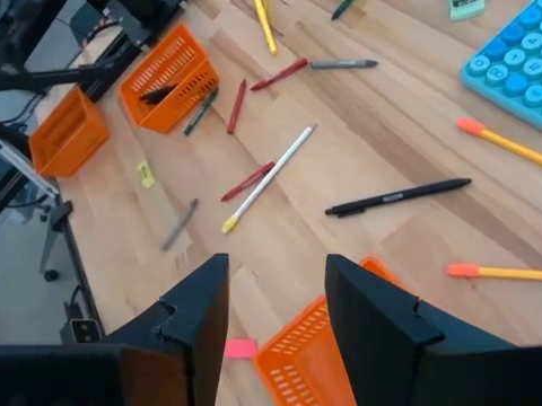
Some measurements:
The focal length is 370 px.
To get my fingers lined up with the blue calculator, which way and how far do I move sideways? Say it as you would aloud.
Right twenty-five centimetres.
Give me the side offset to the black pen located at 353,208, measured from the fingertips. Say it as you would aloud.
Right eleven centimetres.
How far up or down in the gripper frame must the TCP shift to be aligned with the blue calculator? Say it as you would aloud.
Up six centimetres.
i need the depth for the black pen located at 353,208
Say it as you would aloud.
Forty centimetres.
